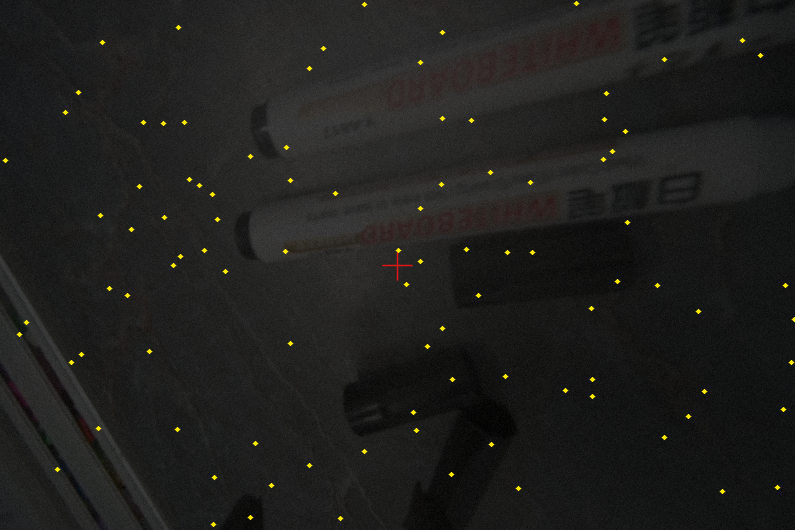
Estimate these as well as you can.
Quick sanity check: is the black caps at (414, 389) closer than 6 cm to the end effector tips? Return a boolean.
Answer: true
